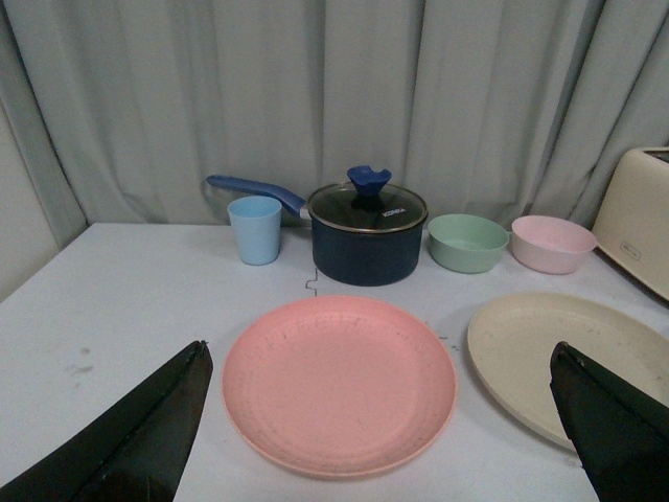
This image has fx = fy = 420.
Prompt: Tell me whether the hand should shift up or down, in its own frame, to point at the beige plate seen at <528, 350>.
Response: Move down.

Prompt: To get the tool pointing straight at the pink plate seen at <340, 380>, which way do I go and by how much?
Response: About 0.2 cm left and 25.5 cm down.

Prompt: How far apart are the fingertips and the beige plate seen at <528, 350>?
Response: I estimate 42.2 cm.

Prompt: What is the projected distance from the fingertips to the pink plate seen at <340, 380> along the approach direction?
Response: Roughly 23.1 cm ahead of the tips.

